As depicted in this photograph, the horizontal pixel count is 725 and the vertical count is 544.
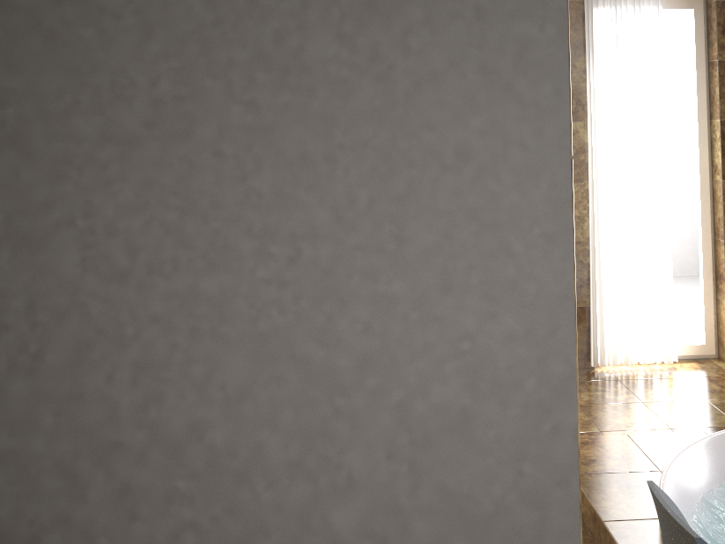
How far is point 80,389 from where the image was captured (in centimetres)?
61

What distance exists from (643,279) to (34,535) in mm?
4301

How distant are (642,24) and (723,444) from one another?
234 cm

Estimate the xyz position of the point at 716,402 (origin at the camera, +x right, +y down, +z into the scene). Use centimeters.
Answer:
(180, 64, 410)

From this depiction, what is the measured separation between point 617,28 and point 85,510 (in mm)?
4300

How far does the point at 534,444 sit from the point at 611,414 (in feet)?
11.7

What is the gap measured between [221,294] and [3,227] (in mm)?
168

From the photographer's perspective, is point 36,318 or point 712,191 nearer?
point 36,318

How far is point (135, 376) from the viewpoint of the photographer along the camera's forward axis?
1.99 ft

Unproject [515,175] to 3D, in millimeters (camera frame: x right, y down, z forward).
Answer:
(118, -73, 586)

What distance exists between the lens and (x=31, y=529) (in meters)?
0.63

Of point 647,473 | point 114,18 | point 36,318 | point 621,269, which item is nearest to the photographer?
point 114,18

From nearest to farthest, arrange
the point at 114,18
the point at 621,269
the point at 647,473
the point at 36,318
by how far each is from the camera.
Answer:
the point at 114,18 → the point at 36,318 → the point at 647,473 → the point at 621,269

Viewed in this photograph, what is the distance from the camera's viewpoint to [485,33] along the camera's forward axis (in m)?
0.56

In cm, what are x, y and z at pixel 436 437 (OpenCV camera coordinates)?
(6, 12, 62)

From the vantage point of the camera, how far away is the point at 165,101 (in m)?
0.57

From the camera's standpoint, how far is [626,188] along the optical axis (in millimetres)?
4407

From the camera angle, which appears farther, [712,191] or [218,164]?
[712,191]

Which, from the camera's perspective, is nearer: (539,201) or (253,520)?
(539,201)

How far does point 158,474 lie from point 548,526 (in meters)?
0.30

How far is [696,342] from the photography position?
17.0 ft

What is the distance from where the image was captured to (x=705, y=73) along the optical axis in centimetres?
443

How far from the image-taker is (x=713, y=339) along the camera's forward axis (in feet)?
15.6
